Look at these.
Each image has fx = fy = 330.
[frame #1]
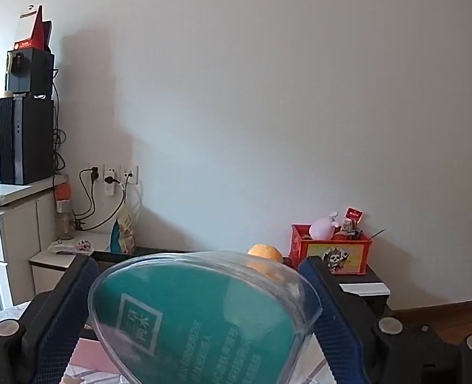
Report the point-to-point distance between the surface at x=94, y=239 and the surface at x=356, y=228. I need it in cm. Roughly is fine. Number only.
122

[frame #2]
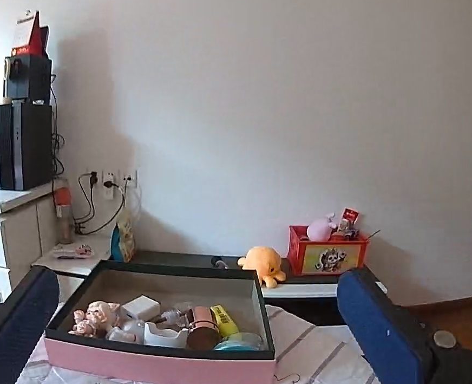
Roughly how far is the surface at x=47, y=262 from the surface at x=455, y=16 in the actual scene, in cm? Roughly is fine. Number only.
244

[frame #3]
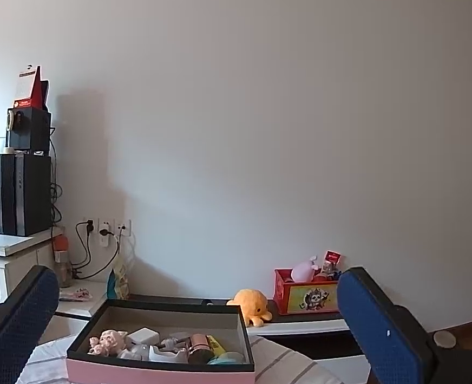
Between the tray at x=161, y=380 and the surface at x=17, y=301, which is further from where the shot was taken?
tray at x=161, y=380

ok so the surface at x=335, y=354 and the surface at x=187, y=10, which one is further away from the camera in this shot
surface at x=187, y=10

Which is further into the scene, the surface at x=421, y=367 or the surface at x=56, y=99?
surface at x=56, y=99

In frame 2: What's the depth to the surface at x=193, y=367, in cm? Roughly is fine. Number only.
35

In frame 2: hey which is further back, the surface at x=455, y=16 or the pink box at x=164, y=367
surface at x=455, y=16

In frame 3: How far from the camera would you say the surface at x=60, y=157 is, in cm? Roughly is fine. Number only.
155

